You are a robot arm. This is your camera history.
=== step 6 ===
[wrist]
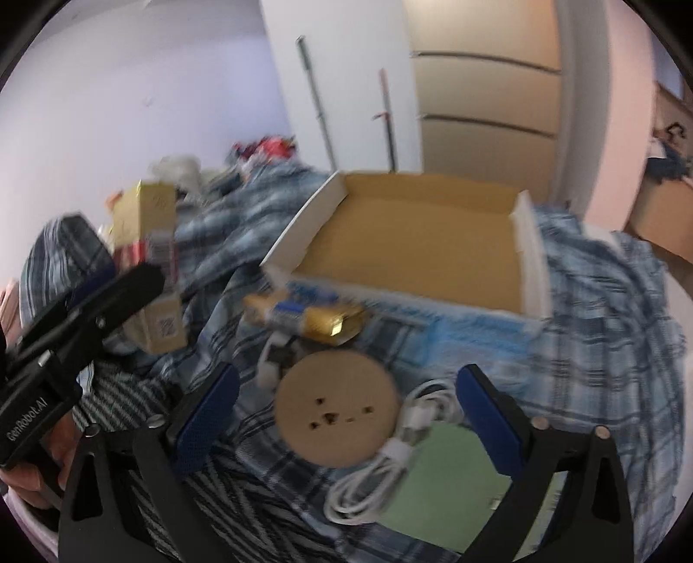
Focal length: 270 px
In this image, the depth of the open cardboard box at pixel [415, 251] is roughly 25.9cm.
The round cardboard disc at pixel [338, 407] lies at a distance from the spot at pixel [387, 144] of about 119.0cm.
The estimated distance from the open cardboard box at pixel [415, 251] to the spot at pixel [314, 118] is 156.7cm.
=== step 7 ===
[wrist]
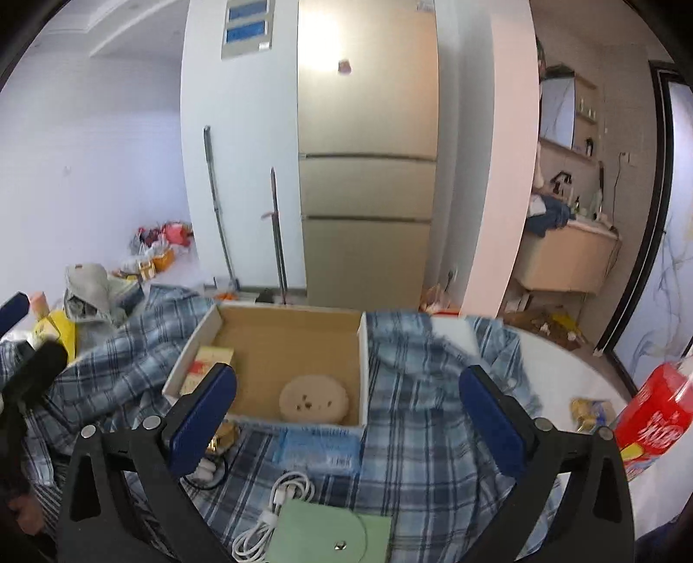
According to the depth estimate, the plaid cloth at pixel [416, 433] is 26.0cm from the camera.
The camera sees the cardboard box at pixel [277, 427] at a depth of 24.2cm.
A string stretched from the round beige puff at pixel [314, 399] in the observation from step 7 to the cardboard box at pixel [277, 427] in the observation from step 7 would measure 5.8cm.
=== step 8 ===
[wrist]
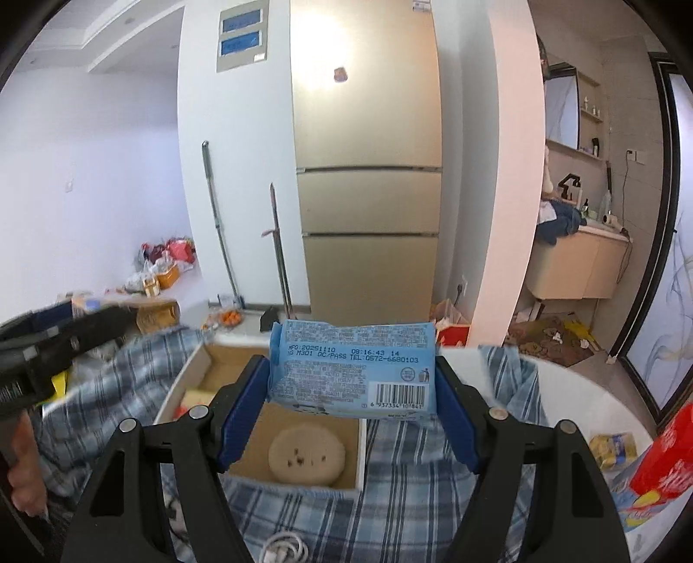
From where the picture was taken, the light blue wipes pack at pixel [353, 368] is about 10.2cm away.
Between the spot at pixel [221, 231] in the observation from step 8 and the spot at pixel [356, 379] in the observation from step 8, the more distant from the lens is the spot at pixel [221, 231] in the observation from step 8.
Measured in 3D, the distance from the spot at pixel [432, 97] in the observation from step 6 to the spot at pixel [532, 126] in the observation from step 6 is 36.1cm.
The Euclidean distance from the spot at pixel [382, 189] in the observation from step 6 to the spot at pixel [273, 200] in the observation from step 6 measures 14.7cm.
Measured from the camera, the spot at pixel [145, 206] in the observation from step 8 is 223.9cm away.
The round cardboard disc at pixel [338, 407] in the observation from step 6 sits 15.4cm from the camera.
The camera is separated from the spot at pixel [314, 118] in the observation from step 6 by 141.1cm.
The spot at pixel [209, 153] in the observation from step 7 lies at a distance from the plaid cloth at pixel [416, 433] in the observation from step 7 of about 171.4cm.
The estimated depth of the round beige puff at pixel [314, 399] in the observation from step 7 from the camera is 28.6cm.
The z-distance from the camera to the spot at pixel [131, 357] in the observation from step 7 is 30.3cm.
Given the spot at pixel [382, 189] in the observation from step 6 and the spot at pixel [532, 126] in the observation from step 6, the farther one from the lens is the spot at pixel [532, 126] in the observation from step 6.
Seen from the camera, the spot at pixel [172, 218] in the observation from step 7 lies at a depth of 271.0cm.
